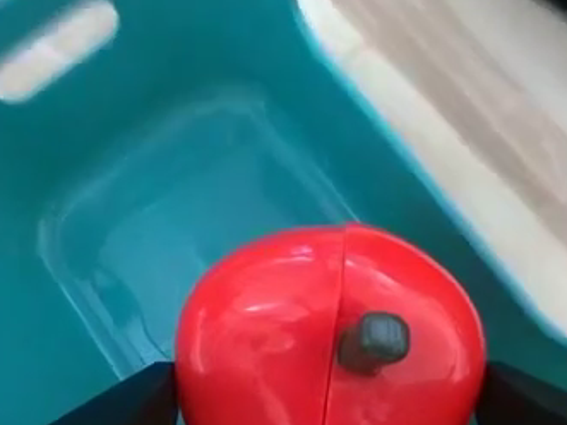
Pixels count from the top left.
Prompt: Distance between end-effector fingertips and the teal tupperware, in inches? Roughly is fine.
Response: 4 inches

